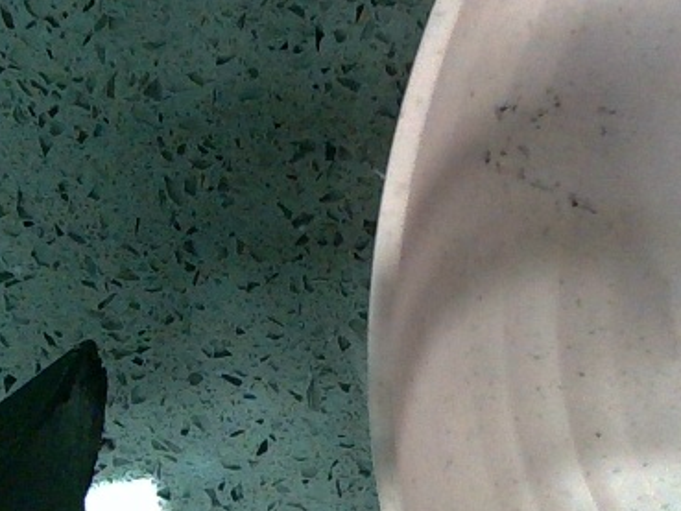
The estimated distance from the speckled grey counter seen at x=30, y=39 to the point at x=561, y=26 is 75 mm.
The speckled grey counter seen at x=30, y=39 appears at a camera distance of 103 mm.
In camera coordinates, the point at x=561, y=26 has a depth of 101 mm.
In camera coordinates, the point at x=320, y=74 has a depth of 106 mm.
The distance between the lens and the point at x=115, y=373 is 113 mm.
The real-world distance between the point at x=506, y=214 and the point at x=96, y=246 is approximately 61 mm.
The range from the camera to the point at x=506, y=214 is 108 mm.
